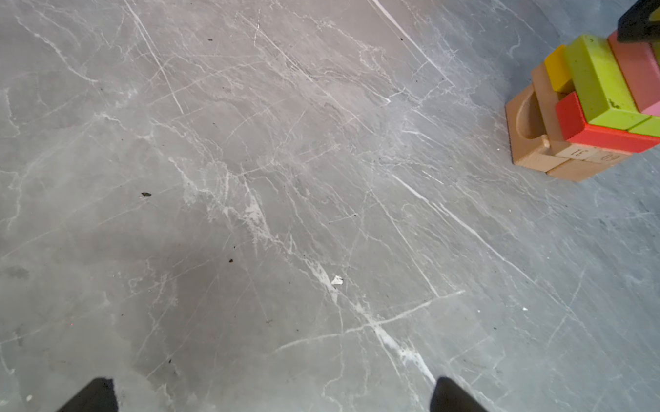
Distance of the spot at (274, 45) from camera < 0.6 meters?
a) Yes b) No
a) Yes
If I'm looking through this camera, how far away is the yellow brick at pixel (557, 70)?
a) 1.17 meters b) 0.14 meters c) 0.28 meters d) 0.57 meters
c) 0.28 meters
The spot at (453, 20) vs the spot at (160, 69), which is nearer the lens?
a) the spot at (453, 20) b) the spot at (160, 69)
b) the spot at (160, 69)
Are the camera and the pink brick at pixel (642, 75) separated by more than 0.2 meters?
a) No b) Yes
b) Yes
